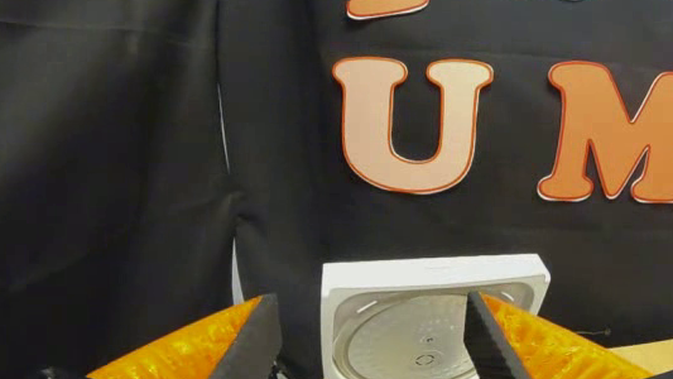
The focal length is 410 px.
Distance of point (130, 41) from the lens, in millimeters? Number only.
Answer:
602
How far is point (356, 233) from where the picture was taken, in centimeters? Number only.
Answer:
89
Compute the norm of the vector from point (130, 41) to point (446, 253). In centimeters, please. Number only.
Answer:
77
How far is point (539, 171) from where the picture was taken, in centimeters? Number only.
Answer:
70
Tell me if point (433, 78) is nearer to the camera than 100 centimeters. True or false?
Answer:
True
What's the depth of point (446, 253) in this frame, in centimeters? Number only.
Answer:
82
